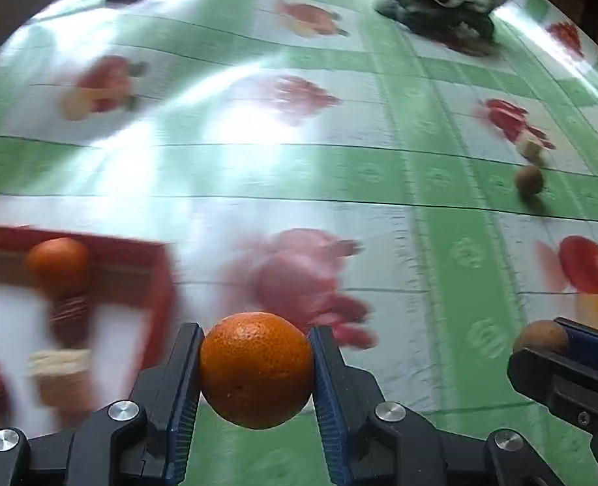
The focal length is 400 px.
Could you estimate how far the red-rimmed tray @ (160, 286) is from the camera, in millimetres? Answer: About 178 mm from the camera.
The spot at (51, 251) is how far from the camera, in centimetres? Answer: Approximately 17.6 cm.
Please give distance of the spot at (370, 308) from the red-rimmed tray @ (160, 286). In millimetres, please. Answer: I get 107 mm.
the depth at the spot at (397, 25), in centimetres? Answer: Estimated at 49.4 cm.
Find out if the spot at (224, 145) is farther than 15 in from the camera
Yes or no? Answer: No.
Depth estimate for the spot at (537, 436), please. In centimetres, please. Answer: The depth is 15.9 cm.
